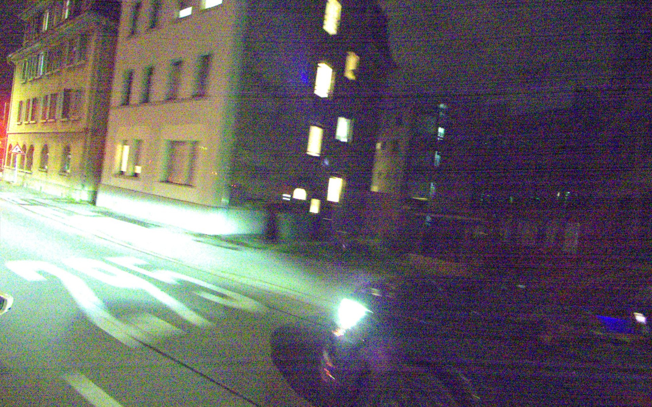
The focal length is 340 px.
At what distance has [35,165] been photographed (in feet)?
75.8

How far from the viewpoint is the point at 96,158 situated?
1884cm

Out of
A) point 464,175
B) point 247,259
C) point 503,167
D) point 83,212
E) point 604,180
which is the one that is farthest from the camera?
point 503,167

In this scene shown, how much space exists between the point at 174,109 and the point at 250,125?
3325mm

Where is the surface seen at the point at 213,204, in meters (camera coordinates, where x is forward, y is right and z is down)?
(11.42, -3.88, -0.29)

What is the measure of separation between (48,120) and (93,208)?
451 inches

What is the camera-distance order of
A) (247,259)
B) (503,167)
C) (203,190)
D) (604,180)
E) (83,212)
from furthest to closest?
1. (503,167)
2. (604,180)
3. (83,212)
4. (203,190)
5. (247,259)

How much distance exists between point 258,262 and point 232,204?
15.3 feet

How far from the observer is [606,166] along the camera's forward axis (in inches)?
852

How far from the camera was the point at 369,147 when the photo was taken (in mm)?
19405

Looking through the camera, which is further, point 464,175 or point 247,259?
point 464,175

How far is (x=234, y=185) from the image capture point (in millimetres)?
12000

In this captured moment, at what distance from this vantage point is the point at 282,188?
46.0 feet

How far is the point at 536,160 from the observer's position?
158 ft

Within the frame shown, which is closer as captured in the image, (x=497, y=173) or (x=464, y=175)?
(x=464, y=175)

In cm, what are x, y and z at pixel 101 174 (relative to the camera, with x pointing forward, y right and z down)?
(1909, -1289, -209)

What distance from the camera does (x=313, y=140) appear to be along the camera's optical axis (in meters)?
16.9

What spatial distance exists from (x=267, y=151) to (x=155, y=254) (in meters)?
6.40

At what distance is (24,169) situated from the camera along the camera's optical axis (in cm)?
2518

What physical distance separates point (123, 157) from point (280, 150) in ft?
26.7

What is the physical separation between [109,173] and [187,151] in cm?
615

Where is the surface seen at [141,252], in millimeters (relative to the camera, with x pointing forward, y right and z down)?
(7759, -4299, 898)

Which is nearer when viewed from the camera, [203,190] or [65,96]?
[203,190]
